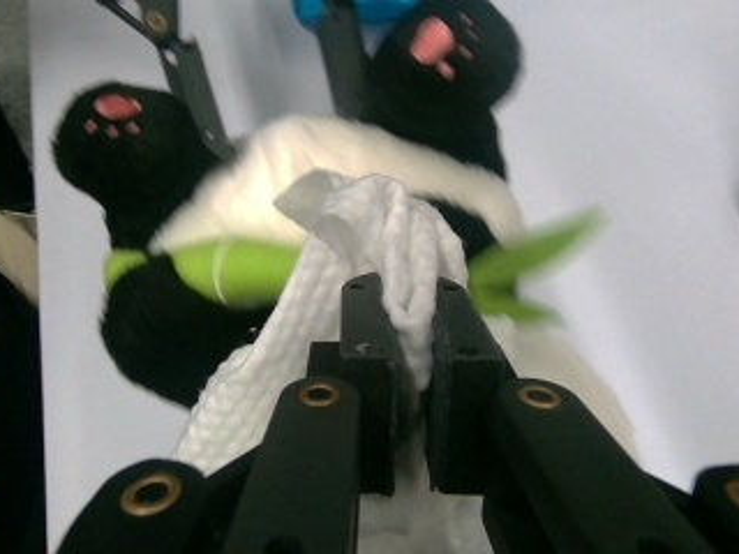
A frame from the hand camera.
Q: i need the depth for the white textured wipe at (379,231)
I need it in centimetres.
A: About 11.9cm.
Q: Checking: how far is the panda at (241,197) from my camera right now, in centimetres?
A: About 16.3cm.
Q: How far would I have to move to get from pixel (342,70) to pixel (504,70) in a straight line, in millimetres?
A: About 55mm.
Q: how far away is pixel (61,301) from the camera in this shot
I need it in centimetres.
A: About 24.4cm.
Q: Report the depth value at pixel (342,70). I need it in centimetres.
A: About 17.4cm.
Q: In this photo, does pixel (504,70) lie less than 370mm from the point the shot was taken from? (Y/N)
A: Y.
